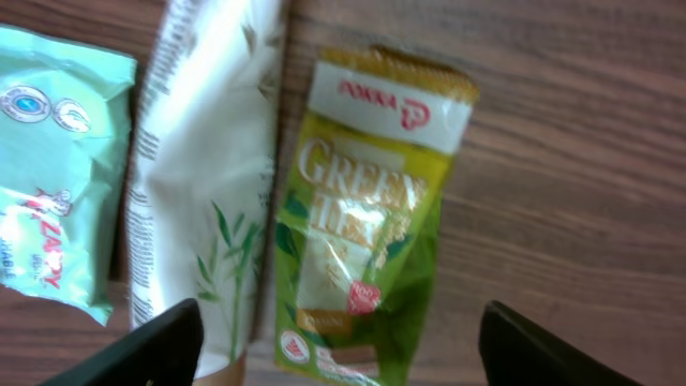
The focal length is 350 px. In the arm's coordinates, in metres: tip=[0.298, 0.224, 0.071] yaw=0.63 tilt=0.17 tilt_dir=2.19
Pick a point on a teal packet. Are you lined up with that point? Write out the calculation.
Teal packet: at (65, 79)
Where the gripper would land: (339, 255)
Gap right in the picture ≈ -0.111 m
Gap up in the picture ≈ 0.065 m
Picture right, in the arm's axes = (cos(yaw), sin(yaw)) = (cos(0.63), sin(0.63)) = (0.808, 0.589)
Picture up, in the arm's axes = (-sin(yaw), cos(yaw)) = (-0.589, 0.808)
Move = gap right × picture right + gap up × picture up = -0.111 × (0.808, 0.589) + 0.065 × (-0.589, 0.808) = (-0.128, -0.013) m
Target = tip + move = (0.298, 0.224) + (-0.128, -0.013) = (0.170, 0.211) m
Length of the move = √((-0.128)² + (-0.013)²) = 0.129 m
Lined up (within 0.02 m)? 0.129 ≥ 0.02, so no
